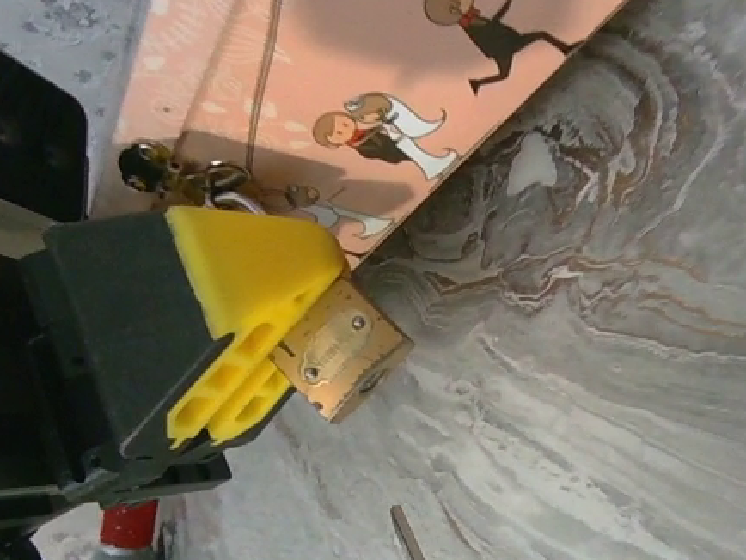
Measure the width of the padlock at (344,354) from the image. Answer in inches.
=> Something like 1.1 in.
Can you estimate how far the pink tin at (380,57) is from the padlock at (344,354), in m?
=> It's about 0.071 m.
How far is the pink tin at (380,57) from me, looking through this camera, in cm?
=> Maybe 15.5 cm.
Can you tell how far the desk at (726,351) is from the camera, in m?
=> Around 0.139 m.
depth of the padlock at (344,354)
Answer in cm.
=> Its depth is about 17.0 cm.
